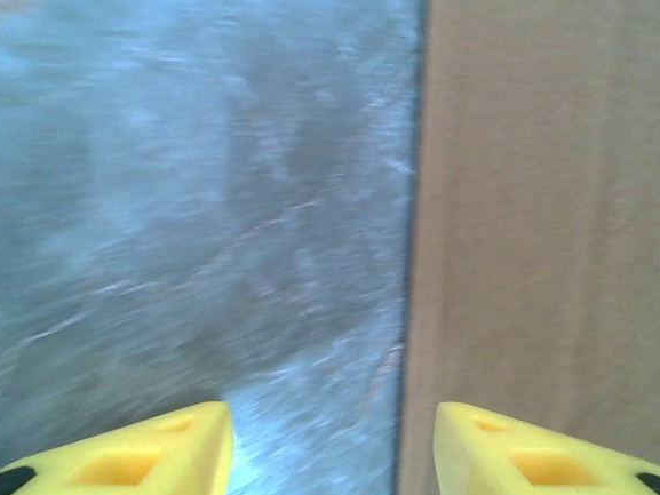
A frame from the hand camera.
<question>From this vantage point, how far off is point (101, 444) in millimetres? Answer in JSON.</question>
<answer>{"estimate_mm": 71}</answer>
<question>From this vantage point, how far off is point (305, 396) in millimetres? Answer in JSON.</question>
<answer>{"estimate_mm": 106}</answer>
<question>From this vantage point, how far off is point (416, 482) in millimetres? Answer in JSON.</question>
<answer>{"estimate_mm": 134}</answer>
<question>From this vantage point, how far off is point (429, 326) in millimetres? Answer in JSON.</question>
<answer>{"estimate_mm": 127}</answer>
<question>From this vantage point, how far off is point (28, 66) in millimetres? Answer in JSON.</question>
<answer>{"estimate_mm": 66}</answer>
